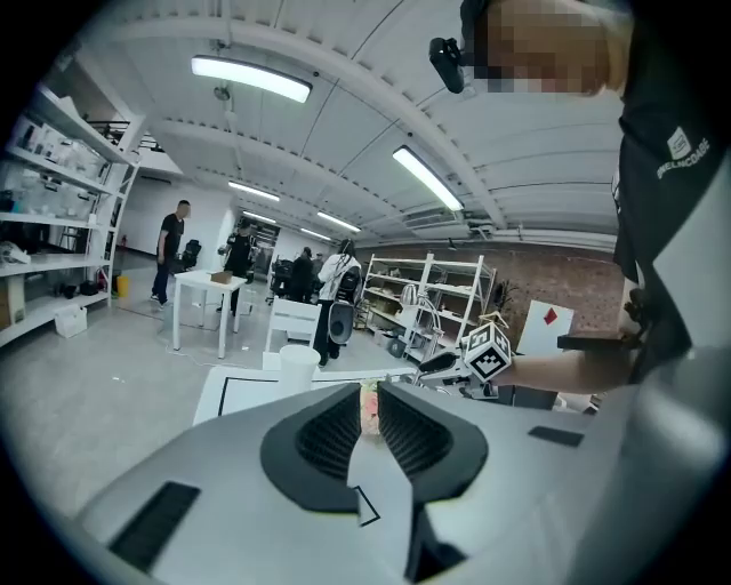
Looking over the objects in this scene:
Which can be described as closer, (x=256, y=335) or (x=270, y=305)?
(x=256, y=335)

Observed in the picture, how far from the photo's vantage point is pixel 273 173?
289.9 cm

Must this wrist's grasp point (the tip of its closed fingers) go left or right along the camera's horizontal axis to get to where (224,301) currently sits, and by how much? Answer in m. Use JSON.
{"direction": "left", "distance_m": 1.331}

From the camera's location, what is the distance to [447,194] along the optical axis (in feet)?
6.168

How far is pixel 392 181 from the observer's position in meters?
2.530

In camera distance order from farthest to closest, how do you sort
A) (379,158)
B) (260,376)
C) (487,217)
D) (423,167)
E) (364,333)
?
(364,333), (487,217), (379,158), (423,167), (260,376)

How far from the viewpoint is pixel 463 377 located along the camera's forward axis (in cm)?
30.8

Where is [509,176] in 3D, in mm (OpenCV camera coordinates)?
(1722, -1440, 1483)

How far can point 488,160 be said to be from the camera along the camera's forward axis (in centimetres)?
142.7

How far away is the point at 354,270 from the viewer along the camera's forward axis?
6.046 ft

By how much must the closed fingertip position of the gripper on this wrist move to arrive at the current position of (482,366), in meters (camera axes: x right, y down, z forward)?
(0.204, 0.079, 0.161)

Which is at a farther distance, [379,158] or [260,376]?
[379,158]

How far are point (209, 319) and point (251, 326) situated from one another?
0.660 meters

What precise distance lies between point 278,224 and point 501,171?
554.0 cm

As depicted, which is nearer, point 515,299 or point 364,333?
point 515,299

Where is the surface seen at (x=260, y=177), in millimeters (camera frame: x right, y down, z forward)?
(-2455, -2701, 3132)

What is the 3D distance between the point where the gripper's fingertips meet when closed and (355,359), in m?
2.581

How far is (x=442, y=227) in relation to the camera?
298.6 cm

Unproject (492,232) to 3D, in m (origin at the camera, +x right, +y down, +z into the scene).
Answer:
(1.991, -0.998, 2.308)

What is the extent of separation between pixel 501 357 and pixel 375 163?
285.1 centimetres

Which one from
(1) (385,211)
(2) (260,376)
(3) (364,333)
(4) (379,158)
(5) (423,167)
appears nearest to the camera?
(2) (260,376)

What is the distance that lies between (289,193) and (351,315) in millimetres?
3887

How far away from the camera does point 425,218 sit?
3038 millimetres

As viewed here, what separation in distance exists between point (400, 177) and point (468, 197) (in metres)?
1.100

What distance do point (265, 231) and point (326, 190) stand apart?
2787 mm

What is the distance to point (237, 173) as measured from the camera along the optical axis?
294.5 cm

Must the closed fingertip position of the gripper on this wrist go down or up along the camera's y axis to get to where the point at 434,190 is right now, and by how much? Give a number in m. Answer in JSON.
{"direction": "up", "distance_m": 1.362}
